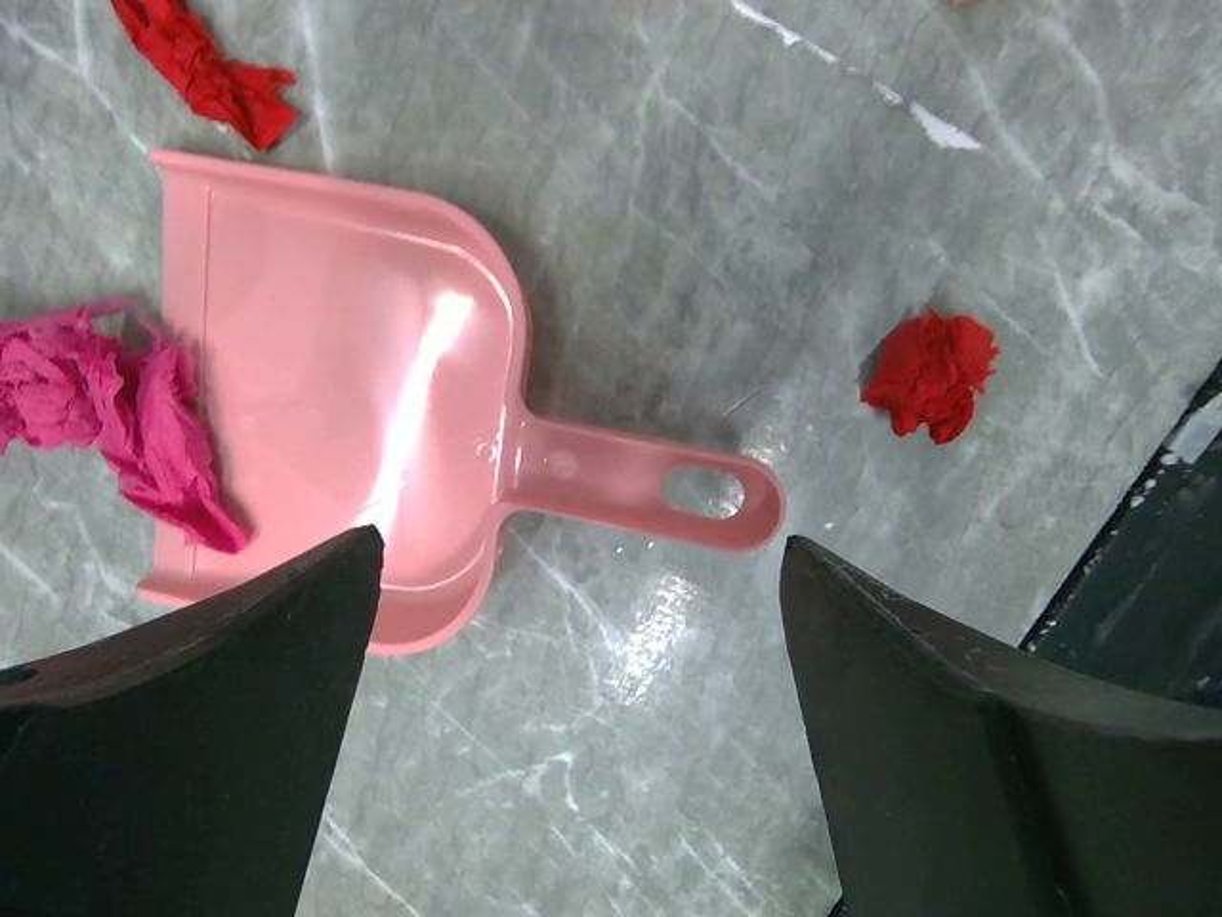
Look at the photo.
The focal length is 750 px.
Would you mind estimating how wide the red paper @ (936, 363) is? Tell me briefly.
It's about 3.1 centimeters across.
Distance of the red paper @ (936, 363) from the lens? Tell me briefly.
Somewhere near 22.0 centimeters.
